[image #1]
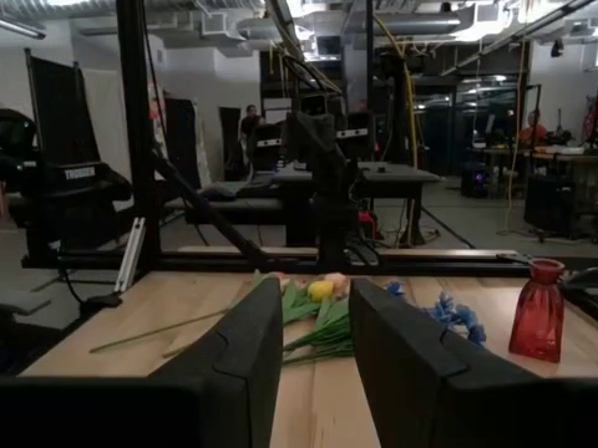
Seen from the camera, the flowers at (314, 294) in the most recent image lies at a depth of 0.62 meters.
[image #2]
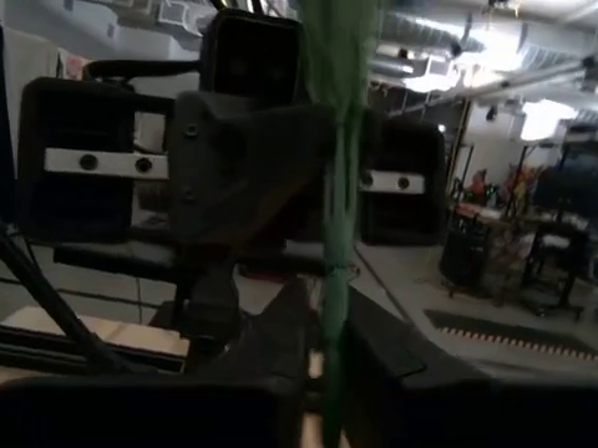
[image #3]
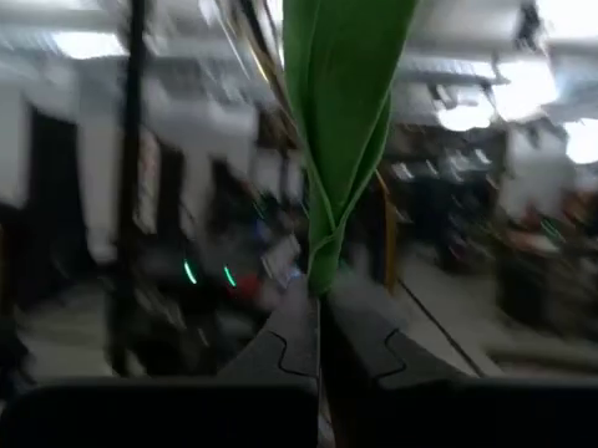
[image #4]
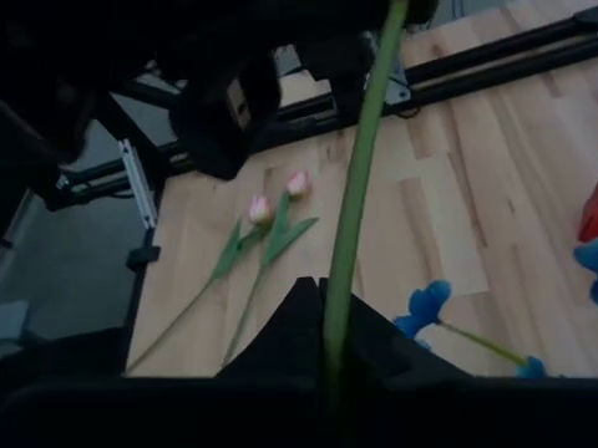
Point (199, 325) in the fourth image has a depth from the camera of 0.53 meters.
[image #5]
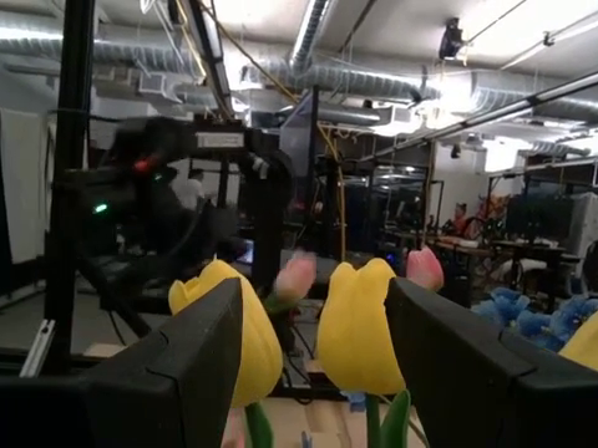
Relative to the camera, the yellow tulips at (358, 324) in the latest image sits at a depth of 0.14 meters.
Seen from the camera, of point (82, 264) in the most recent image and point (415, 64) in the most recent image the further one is point (415, 64) in the most recent image.
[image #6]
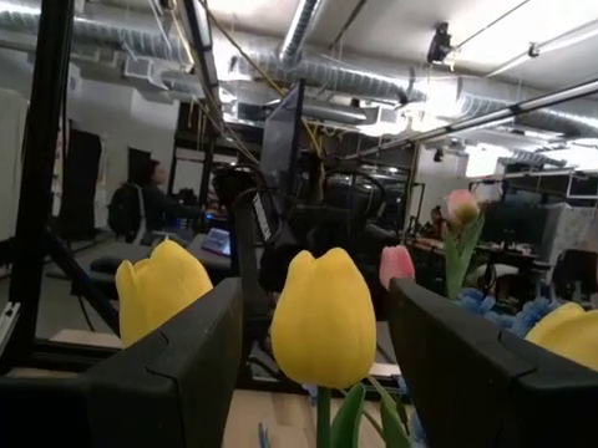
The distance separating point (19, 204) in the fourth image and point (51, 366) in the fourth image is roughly 1.91 meters.
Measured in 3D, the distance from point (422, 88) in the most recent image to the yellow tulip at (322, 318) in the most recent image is 4.59 meters.
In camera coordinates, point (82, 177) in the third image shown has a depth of 3.57 meters.
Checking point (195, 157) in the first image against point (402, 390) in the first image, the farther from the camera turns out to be point (195, 157) in the first image.
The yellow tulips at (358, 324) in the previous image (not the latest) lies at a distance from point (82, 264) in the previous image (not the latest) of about 0.65 meters.
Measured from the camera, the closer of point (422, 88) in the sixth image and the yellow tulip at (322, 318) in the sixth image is the yellow tulip at (322, 318) in the sixth image.
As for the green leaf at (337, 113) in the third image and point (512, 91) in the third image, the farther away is point (512, 91) in the third image.
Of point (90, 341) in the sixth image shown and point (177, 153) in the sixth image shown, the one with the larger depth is point (177, 153) in the sixth image shown.
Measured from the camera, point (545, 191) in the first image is 4.12 meters away.
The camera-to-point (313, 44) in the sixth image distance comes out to 4.18 meters.
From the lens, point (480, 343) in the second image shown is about 3.01 meters away.
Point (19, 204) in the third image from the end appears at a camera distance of 2.29 meters.
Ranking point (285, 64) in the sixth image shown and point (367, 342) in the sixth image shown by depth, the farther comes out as point (285, 64) in the sixth image shown.
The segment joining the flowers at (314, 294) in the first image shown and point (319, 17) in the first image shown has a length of 4.60 meters.
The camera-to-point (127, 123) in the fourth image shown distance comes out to 0.63 meters.
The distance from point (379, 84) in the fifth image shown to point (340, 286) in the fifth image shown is 4.50 meters.
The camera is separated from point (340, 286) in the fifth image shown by 0.15 meters.
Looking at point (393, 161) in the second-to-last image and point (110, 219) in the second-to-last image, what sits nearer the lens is point (110, 219) in the second-to-last image.
